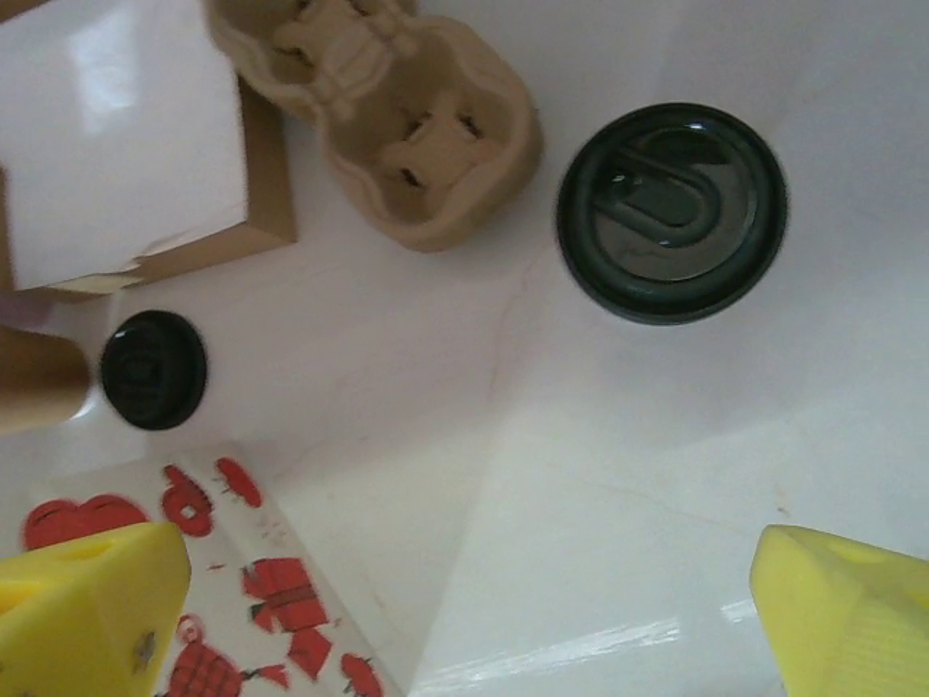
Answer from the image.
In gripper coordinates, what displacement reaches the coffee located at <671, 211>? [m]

right: 0.08 m; up: 0.02 m; forward: 0.15 m

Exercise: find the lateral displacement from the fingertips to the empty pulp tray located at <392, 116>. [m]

left: 0.04 m

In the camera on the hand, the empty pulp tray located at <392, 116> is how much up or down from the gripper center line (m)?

up: 0.04 m

